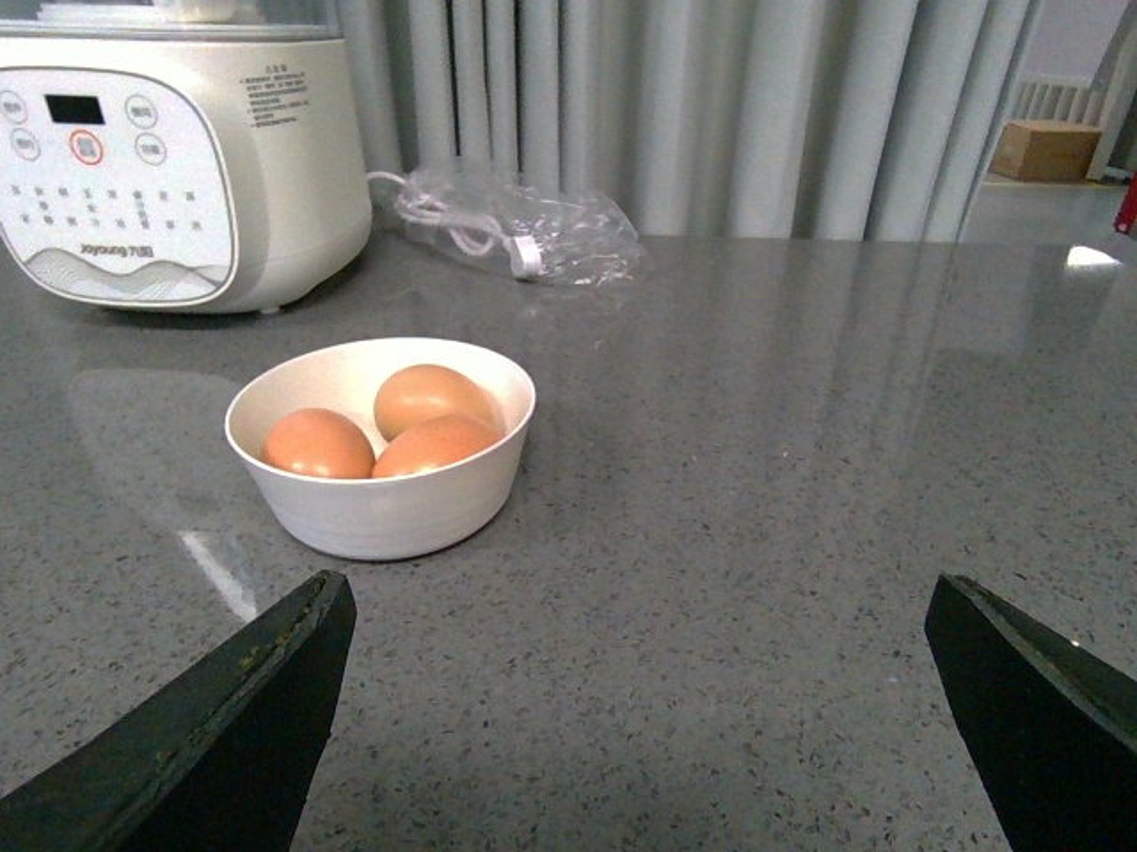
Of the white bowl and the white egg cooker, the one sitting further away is the white egg cooker.
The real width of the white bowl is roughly 10.3 centimetres.
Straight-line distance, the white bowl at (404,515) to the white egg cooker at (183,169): 27.8 centimetres.
